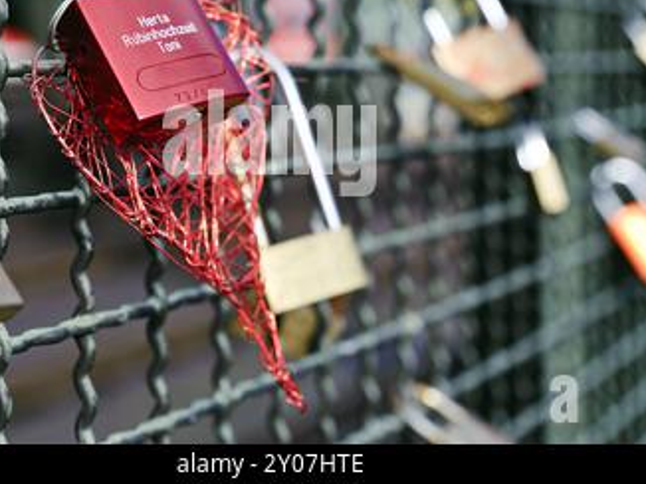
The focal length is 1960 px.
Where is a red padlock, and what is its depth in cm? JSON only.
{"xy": [137, 40], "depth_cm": 51.9}
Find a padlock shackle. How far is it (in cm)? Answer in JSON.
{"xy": [306, 141], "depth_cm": 60.9}
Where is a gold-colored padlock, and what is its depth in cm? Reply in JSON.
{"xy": [308, 252], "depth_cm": 59.8}
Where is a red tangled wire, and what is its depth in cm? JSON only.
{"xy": [185, 199], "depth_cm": 55.6}
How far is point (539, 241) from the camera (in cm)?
105.1
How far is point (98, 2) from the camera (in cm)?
52.0
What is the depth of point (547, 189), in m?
0.975
